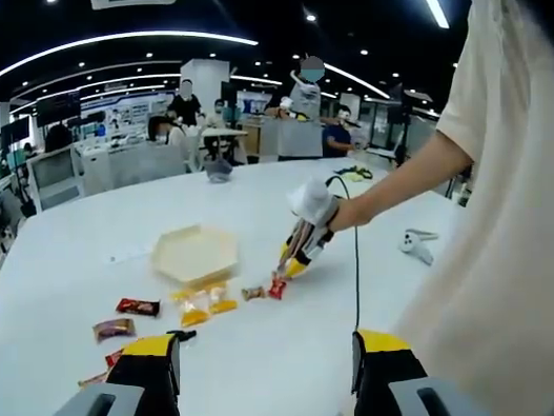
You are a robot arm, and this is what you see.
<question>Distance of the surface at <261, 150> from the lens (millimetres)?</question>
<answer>About 4580 millimetres</answer>
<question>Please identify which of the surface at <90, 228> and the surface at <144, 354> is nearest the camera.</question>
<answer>The surface at <144, 354></answer>
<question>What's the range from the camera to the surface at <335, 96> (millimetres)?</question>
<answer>About 5532 millimetres</answer>
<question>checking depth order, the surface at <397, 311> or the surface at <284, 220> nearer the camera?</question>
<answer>The surface at <397, 311></answer>
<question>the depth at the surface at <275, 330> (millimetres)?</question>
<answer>About 338 millimetres</answer>
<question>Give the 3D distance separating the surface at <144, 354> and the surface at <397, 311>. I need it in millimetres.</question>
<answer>About 476 millimetres</answer>
